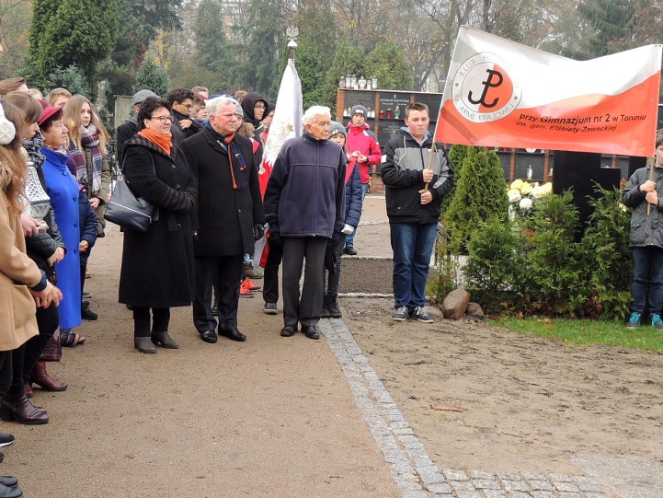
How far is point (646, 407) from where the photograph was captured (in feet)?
21.3

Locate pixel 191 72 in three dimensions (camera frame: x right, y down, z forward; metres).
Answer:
(-8.08, -10.22, 55.00)

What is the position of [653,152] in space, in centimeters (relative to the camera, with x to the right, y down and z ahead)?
(289, -87, 840)

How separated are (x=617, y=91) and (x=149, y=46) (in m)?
43.8

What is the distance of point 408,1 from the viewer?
45100mm

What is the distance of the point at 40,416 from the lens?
17.9 feet

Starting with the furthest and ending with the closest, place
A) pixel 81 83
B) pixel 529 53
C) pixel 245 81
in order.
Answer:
pixel 245 81 → pixel 81 83 → pixel 529 53

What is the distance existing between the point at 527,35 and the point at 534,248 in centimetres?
3645

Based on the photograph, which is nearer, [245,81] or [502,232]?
[502,232]

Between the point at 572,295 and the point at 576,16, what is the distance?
3907 cm

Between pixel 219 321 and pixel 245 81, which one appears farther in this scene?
pixel 245 81

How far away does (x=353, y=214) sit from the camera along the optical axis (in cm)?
919

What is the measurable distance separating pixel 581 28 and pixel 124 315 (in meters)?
42.3

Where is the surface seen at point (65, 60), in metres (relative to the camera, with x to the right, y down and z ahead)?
(-7.66, -5.44, 27.51)

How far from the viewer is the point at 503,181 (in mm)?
11585

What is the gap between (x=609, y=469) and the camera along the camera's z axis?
5115 mm

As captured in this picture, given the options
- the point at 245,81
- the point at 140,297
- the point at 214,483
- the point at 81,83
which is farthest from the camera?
the point at 245,81

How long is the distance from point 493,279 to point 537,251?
527mm

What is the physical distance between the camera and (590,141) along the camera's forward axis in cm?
868

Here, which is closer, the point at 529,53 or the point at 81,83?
the point at 529,53

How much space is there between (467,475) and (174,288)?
3012mm

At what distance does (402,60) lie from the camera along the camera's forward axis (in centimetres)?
3690

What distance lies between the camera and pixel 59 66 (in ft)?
89.1
